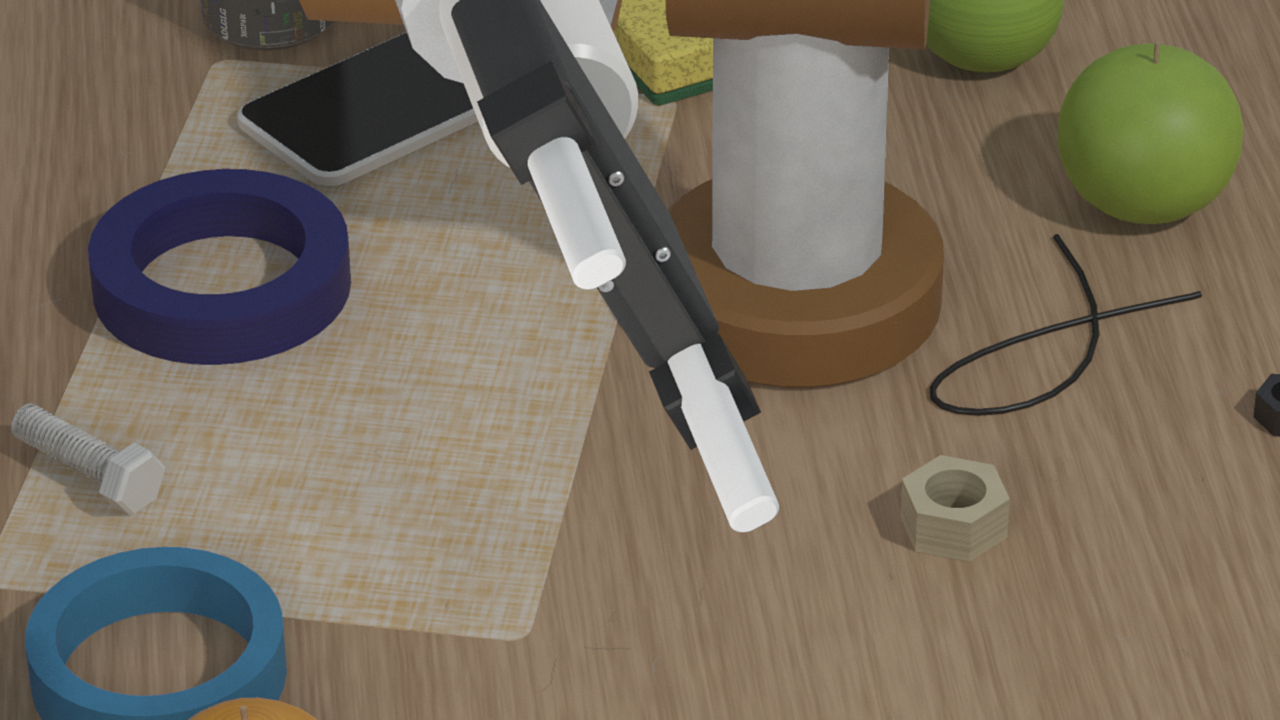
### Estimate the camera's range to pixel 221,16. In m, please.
about 1.92 m

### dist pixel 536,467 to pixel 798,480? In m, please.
about 0.11 m

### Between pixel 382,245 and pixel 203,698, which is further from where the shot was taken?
pixel 382,245

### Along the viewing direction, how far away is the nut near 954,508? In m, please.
about 1.62 m

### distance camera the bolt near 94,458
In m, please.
about 1.65 m

